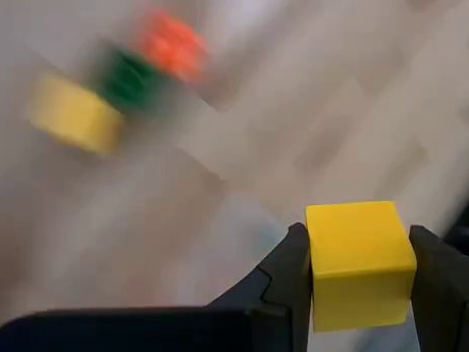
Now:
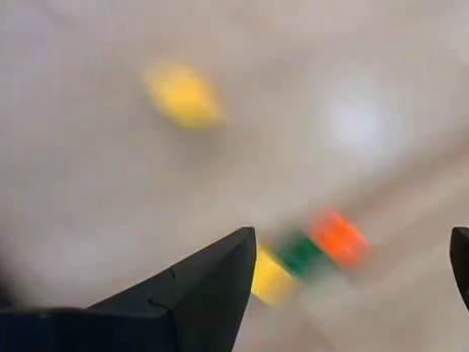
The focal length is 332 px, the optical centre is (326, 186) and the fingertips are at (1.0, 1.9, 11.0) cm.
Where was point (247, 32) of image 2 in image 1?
out of view
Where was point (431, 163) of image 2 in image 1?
out of view
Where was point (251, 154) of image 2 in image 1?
out of view
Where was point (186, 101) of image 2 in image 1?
out of view
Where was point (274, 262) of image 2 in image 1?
[95, 97]
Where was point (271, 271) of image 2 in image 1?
[93, 111]
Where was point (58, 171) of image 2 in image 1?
out of view
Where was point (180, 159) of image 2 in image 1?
out of view
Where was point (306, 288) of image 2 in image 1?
[149, 120]
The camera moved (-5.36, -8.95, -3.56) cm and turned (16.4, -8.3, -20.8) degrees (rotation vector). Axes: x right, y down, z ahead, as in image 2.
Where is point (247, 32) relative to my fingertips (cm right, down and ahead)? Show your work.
Same point in image 1: out of view, so can't triangulate
Estimated depth ~ 26.0 cm
Right of the camera ~ -6.3 cm
Down from the camera ~ -12.2 cm
From the fingertips = (right, down, depth) - fingertips = (-6.3, -12.2, 26.0) - (1.0, 1.9, 11.0) = (-7.3, -14.1, 15.0) cm
Between the fingers? no
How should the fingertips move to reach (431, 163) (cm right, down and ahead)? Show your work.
Same point in image 1: out of view, so can't triangulate
Estimated depth ~ 33.6 cm
Right of the camera = (x - centre x) * depth / focal length = (431 - 326) * 33.6 / 332 = 10.6 cm
Down from the camera = (y - centre y) * depth / focal length = (163 - 186) * 33.6 / 332 = -2.3 cm
From the fingertips = (right, down, depth) - fingertips = (10.6, -2.3, 33.6) - (1.0, 1.9, 11.0) = (9.6, -4.2, 22.6) cm
Between the fingers? no
